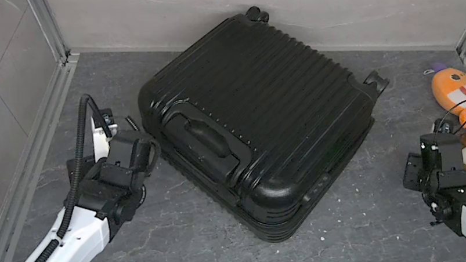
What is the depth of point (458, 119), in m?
1.033
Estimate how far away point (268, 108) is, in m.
0.810
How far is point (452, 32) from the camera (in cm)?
123.2
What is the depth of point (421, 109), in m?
1.103
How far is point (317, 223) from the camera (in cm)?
90.7
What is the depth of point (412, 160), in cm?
82.4
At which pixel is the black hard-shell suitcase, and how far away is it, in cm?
(252, 116), 80.8 cm
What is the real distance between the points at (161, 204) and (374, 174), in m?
0.491
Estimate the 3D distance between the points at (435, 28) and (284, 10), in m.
0.437
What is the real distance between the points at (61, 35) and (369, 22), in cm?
88.4
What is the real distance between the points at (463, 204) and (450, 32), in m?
0.741
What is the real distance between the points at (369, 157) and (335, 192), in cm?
13.1
